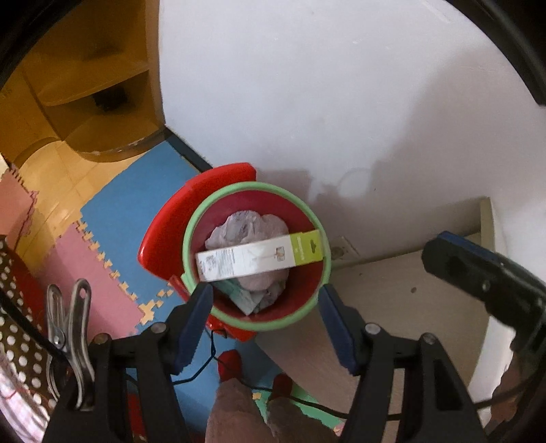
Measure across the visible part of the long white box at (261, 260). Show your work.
Real size ≈ 5.0 cm
Edges: (258, 241), (264, 272)
Size in the image = √((264 - 258)² + (272 - 241)²) = 32 px
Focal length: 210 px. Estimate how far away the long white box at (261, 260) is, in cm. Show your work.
Depth = focal length · real size / size in the image = 210 · 5.0 / 32 = 32.8 cm
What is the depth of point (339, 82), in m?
0.250
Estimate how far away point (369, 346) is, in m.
0.064
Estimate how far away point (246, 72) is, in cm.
33.4
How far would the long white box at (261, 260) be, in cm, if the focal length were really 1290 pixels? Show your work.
Depth = focal length · real size / size in the image = 1290 · 5.0 / 32 = 201.6 cm
